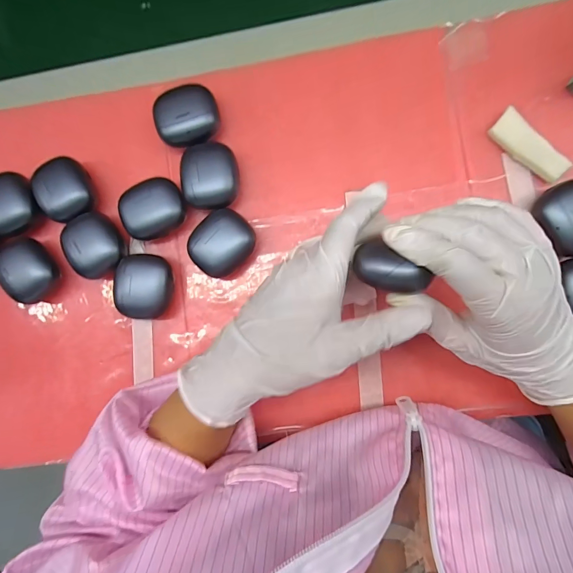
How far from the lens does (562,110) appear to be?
0.303 m

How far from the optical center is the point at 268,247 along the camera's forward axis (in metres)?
0.323

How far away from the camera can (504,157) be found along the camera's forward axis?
0.998ft

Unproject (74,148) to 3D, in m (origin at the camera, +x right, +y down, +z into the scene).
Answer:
(-0.213, -0.139, 0.357)

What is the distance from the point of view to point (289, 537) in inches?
7.67

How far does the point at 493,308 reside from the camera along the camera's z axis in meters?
0.189

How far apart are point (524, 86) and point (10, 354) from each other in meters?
0.529

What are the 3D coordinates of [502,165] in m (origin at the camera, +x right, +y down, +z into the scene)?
(0.185, -0.103, 0.304)

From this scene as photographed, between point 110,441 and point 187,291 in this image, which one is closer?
point 110,441

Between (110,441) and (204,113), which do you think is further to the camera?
(204,113)

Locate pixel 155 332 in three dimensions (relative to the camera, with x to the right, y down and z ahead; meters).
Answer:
(-0.121, 0.042, 0.328)

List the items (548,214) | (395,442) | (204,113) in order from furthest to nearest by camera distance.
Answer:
(204,113) > (548,214) > (395,442)

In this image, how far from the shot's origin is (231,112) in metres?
0.324

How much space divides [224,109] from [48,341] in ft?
0.896

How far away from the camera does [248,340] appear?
0.688ft

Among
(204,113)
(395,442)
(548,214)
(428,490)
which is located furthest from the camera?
(204,113)

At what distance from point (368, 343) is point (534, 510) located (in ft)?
0.406

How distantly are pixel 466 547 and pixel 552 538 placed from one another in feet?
0.141

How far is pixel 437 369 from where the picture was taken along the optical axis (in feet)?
0.988

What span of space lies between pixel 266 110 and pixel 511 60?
216 mm

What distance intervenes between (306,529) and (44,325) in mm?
294

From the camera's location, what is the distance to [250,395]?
20.8 centimetres

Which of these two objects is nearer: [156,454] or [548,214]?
[156,454]
